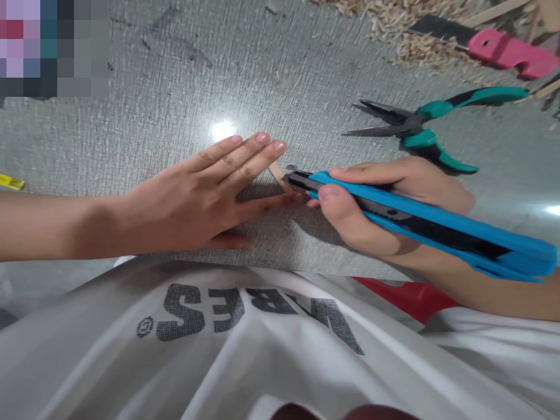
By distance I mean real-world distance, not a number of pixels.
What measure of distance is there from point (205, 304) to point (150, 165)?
0.189 metres

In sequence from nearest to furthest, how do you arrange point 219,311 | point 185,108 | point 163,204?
1. point 163,204
2. point 185,108
3. point 219,311

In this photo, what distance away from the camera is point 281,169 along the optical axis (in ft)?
0.645

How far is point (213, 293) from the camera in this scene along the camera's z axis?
19.4cm

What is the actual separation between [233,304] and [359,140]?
25.2 cm

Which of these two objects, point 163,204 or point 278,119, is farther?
point 278,119

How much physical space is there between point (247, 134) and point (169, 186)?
99 millimetres

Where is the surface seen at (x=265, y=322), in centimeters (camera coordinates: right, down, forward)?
(-1.2, 12.3, 15.9)

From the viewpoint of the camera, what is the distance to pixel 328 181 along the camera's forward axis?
0.542ft

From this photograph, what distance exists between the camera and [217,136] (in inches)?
6.45

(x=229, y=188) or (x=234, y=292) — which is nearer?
(x=229, y=188)

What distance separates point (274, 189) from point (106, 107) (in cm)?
18.0

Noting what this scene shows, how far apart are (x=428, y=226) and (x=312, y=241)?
0.374ft

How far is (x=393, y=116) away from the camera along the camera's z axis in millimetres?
213

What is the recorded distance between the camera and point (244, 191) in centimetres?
19.2

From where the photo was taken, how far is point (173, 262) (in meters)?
0.202

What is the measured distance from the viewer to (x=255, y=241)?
0.711ft

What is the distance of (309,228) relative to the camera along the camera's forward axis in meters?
0.235

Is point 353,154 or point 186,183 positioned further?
point 353,154

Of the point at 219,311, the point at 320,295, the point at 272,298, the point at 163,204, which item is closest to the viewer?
the point at 163,204

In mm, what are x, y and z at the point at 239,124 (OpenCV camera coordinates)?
(-36, -104, 168)

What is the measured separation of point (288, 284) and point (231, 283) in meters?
0.071

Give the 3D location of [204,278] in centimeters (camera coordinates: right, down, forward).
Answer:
(-8.4, 10.4, 19.9)
